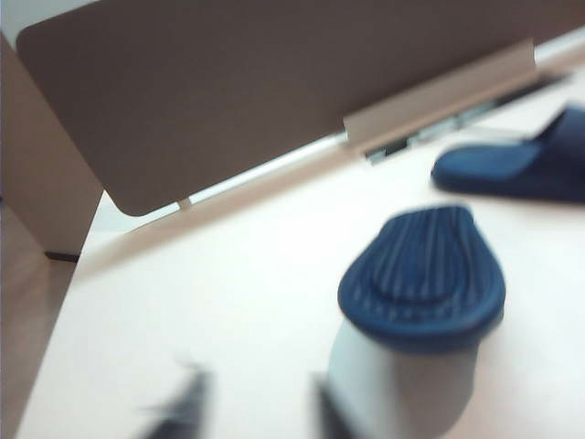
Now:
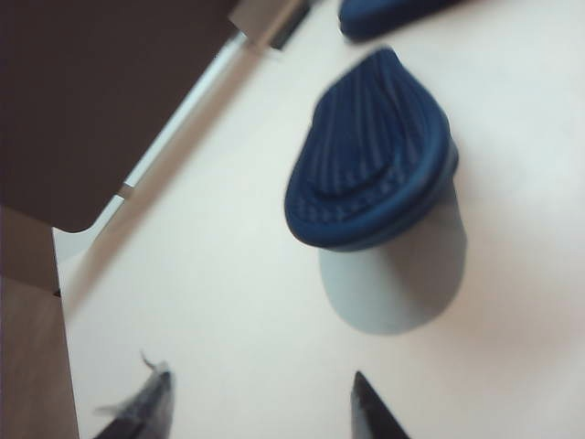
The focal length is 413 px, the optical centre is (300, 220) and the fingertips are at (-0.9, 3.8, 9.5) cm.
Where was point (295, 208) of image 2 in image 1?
[352, 290]
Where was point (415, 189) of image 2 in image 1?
[463, 327]
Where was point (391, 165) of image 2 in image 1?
[450, 298]
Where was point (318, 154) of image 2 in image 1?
[383, 259]
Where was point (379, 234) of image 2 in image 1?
[418, 346]
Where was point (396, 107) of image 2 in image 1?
[467, 256]
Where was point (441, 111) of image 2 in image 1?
[504, 278]
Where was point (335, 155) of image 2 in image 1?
[399, 268]
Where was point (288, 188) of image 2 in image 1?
[348, 271]
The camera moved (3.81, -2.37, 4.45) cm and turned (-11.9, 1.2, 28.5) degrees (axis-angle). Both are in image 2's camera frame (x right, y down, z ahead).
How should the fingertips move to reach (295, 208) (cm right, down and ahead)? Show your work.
Match in image 1: (352, 290)
Lens distortion: small
Without the rotation = (352, 290) rotated by (11.9, -1.2, -28.5) degrees = (349, 176)
Disparity in x = 349 - 295 = 54 px
Pixels from centre = 349 - 300 = 49 px
Depth = (focal length · move right - pixels from centre · move ahead) / disparity = (413 · 3.81 - 49 · 4.45) / 54 = (1573.53 - 218.05) / 54 = 1355.48 / 54 = 25.1 cm
Right of the camera = (x - centre x) · depth / focal length = (295 - 300) · 25.1 / 413 = -0.3 cm
Down from the camera = (y - centre y) · depth / focal length = (208 - 220) · 25.1 / 413 = -0.7 cm
From the fingertips = (right, down, depth) - fingertips = (-0.3, -0.7, 25.1) - (-0.9, 3.8, 9.5) = (0.6, -4.5, 15.6) cm
Between the fingers? no
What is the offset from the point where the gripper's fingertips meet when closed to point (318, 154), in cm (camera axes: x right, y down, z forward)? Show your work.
Match in image 1: (383, 259)
Lens distortion: small
Without the rotation = (383, 259) rotated by (11.9, -1.2, -28.5) degrees = (363, 134)
Disparity in x = 363 - 318 = 45 px
Pixels from centre = 363 - 300 = 63 px
Depth = (focal length · move right - pixels from centre · move ahead) / disparity = (413 · 3.81 - 63 · 4.45) / 45 = (1573.53 - 280.35) / 45 = 1293.18 / 45 = 28.7 cm
Right of the camera = (x - centre x) · depth / focal length = (318 - 300) · 28.7 / 413 = 1.3 cm
Down from the camera = (y - centre y) · depth / focal length = (154 - 220) · 28.7 / 413 = -4.6 cm
From the fingertips = (right, down, depth) - fingertips = (1.3, -4.6, 28.7) - (-0.9, 3.8, 9.5) = (2.2, -8.4, 19.2) cm
Between the fingers? no
